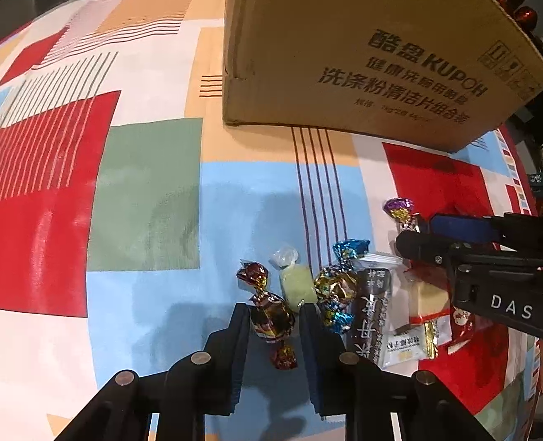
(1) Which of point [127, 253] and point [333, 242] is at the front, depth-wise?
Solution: point [127, 253]
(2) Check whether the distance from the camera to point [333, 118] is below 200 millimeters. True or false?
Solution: True
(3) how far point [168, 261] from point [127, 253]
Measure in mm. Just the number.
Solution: 26
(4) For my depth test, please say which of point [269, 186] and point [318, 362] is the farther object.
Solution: point [269, 186]
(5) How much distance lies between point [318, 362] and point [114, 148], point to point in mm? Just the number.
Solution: 175
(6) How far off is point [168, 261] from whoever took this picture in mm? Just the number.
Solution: 134
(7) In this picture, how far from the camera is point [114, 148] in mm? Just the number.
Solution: 148
